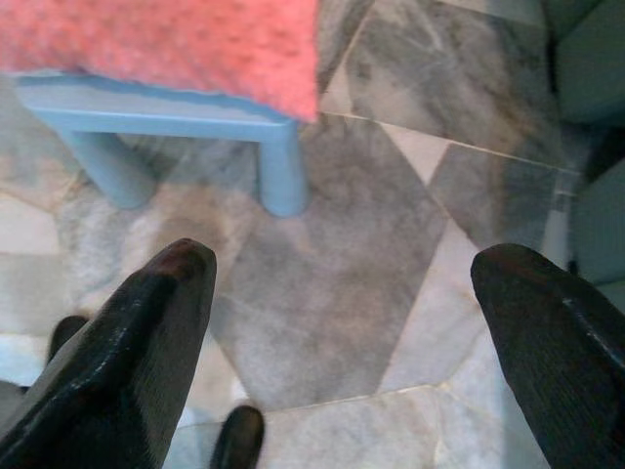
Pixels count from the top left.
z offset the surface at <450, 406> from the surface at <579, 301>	60.0 cm
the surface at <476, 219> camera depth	75.3 cm
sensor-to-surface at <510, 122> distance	81.6 cm
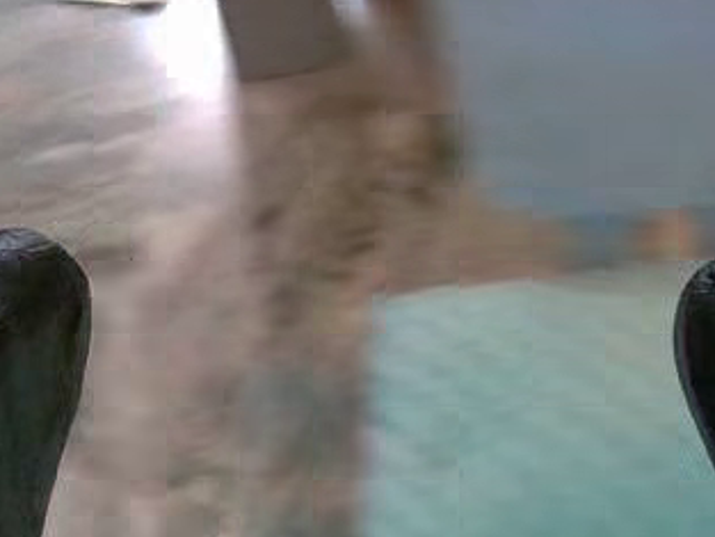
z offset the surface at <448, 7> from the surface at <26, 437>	46.3 cm
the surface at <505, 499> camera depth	48.4 cm
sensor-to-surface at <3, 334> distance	8.0 cm
